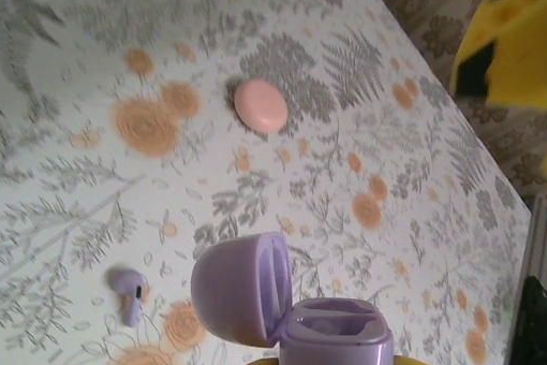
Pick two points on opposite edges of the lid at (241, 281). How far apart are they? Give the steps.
True size ~ 2.0 cm
Opposite edges: (241, 238), (241, 344)
Size in the image = 344 - 238 = 106 px
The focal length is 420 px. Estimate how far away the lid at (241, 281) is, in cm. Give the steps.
Distance = focal length * true size / size in the image = 420 * 2.0 / 106 = 7.9 cm
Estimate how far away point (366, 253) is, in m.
0.40
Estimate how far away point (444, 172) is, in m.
0.56
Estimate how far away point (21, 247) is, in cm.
22.3
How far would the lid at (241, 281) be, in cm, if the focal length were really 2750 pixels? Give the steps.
Distance = focal length * true size / size in the image = 2750 * 2.0 / 106 = 51.9 cm
